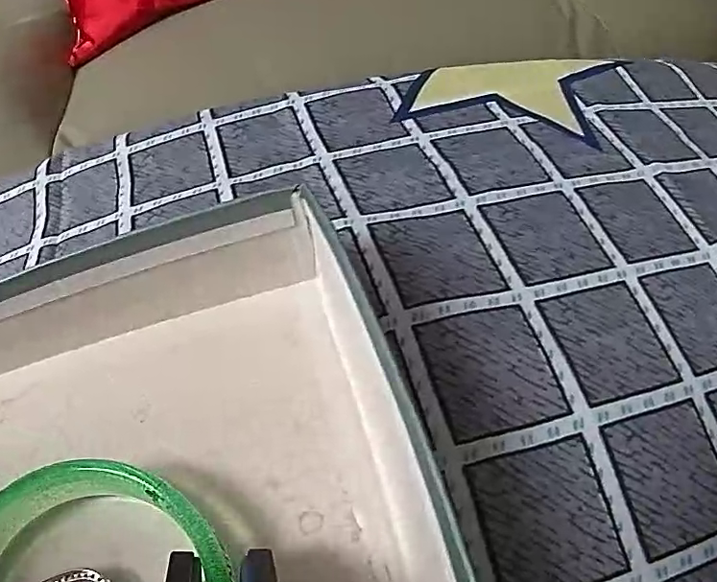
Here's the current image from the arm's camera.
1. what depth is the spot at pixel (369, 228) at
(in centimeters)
It's 19.4 cm away.
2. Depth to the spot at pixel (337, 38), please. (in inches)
The depth is 19.0 in.
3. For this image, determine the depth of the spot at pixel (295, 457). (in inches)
I'd say 5.5 in.
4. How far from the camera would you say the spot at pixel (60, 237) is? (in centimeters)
Somewhere near 20.9 cm.
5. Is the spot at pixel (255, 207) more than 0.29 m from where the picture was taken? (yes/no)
No.
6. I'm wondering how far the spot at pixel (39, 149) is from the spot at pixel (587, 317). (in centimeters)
They're about 42.8 cm apart.
